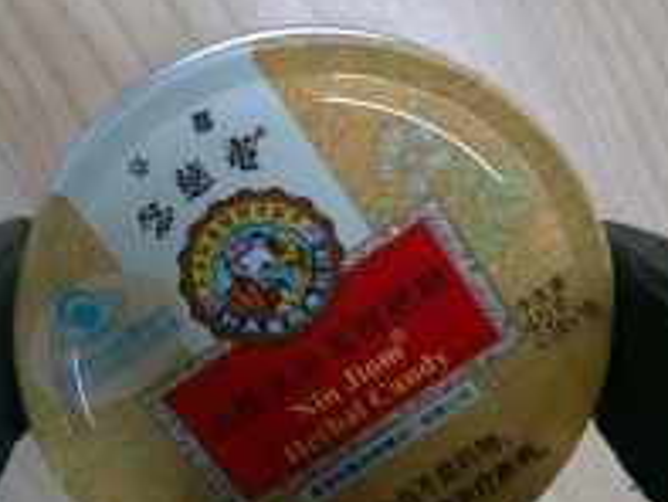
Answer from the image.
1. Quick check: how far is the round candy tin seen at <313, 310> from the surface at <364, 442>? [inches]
The round candy tin seen at <313, 310> and the surface at <364, 442> are 0.7 in apart.
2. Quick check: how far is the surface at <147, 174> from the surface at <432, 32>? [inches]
The surface at <147, 174> and the surface at <432, 32> are 3.9 in apart.
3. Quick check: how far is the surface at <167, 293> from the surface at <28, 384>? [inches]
The surface at <167, 293> and the surface at <28, 384> are 0.8 in apart.
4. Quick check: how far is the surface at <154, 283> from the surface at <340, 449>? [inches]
The surface at <154, 283> and the surface at <340, 449> are 1.1 in apart.
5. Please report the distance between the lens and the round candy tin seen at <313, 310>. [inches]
The camera sees the round candy tin seen at <313, 310> at a depth of 3.1 in.
